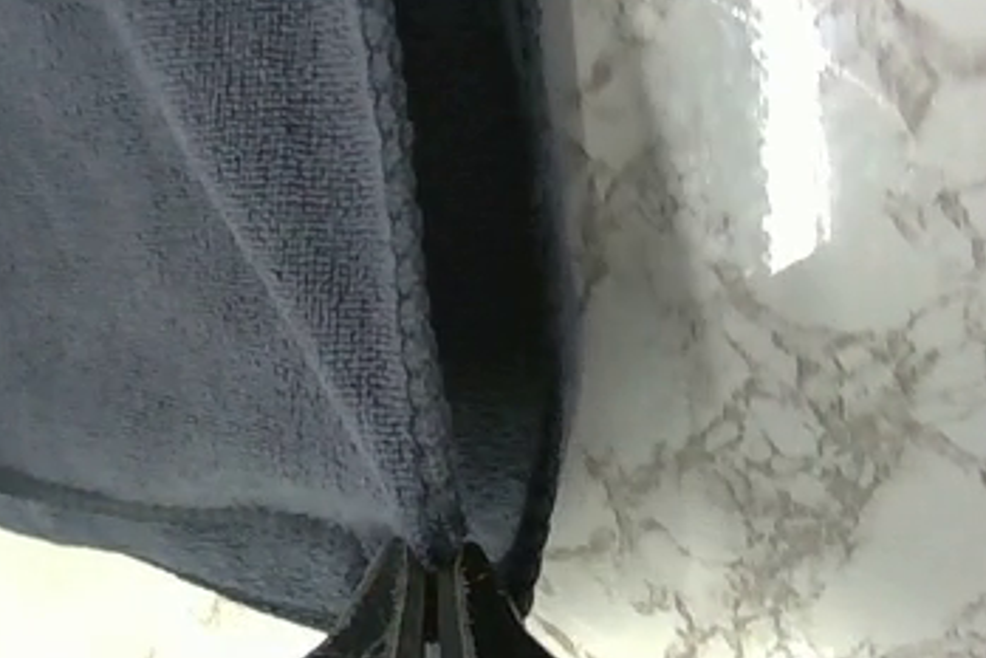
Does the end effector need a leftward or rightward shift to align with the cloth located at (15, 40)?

Left

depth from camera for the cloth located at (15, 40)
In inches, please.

7.6 inches

